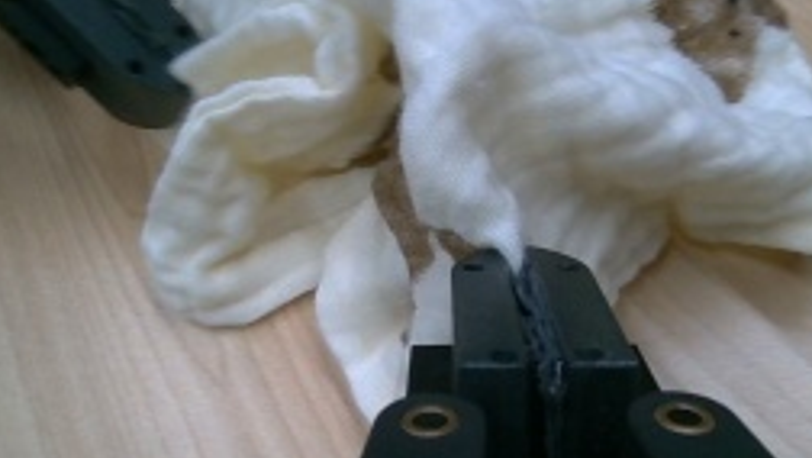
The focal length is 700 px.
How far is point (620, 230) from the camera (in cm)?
13.0
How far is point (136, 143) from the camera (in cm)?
18.6
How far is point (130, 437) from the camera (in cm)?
14.3
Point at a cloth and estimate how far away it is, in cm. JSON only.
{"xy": [488, 79], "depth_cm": 9.9}
